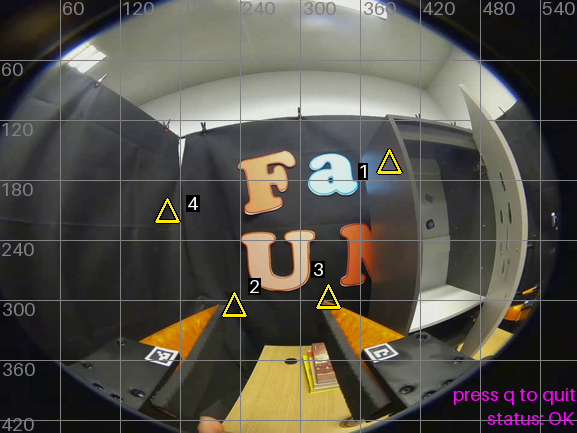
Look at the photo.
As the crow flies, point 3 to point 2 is 479 millimeters.
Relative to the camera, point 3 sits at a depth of 784 millimeters.
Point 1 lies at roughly 448 millimeters from the camera.
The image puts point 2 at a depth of 873 millimeters.
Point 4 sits 749 millimeters from the camera.
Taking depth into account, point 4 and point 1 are 886 millimeters apart.
